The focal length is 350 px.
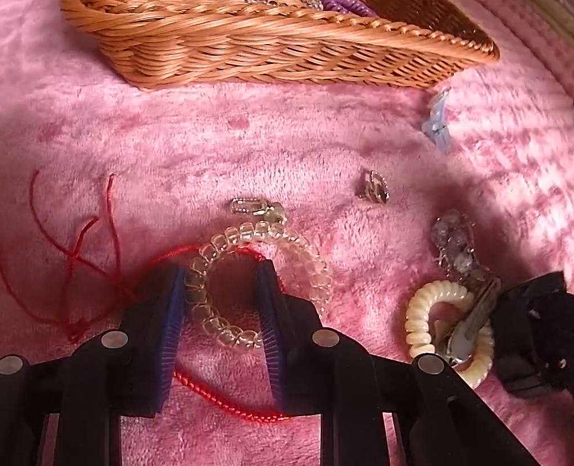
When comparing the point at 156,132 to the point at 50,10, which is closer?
the point at 156,132

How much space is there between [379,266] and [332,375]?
0.291ft

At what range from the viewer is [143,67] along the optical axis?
0.464 feet

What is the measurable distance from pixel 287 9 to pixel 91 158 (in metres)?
0.11

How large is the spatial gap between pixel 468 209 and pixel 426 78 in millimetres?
107

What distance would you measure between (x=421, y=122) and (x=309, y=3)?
0.14 m

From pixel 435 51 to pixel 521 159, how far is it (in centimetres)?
14.4

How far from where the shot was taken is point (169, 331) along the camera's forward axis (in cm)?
8.2

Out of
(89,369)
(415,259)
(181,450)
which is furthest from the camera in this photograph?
(415,259)

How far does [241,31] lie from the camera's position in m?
0.12

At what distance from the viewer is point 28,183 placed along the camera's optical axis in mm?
118

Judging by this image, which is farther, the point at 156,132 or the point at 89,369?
the point at 156,132

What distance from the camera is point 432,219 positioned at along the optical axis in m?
0.18

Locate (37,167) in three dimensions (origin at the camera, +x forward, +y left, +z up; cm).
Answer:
(12.3, 10.8, 2.6)

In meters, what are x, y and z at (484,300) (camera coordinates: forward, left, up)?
(0.151, -0.099, -0.036)

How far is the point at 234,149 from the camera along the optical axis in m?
0.16

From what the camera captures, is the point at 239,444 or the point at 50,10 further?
the point at 50,10

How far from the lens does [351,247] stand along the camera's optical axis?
153mm

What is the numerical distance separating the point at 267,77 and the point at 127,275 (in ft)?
0.45

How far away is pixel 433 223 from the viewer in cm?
17.5

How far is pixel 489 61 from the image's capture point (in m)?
0.20

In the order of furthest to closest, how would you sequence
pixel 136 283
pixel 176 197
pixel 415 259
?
pixel 415 259
pixel 176 197
pixel 136 283

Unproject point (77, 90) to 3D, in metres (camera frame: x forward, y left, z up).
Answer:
(0.150, 0.110, 0.075)
